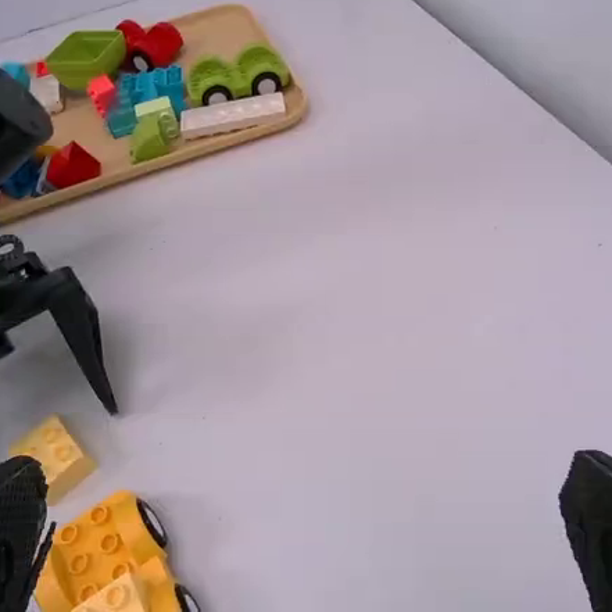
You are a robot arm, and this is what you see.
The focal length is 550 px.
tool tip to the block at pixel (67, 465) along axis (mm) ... 152
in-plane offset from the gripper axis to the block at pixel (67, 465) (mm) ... 131 left, 145 down
